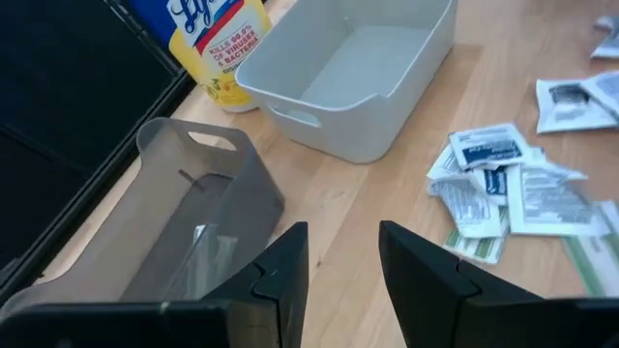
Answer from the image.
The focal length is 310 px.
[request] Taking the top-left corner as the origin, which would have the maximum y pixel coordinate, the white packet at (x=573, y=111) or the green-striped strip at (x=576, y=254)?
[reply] the green-striped strip
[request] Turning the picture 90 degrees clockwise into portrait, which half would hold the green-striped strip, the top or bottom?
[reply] bottom
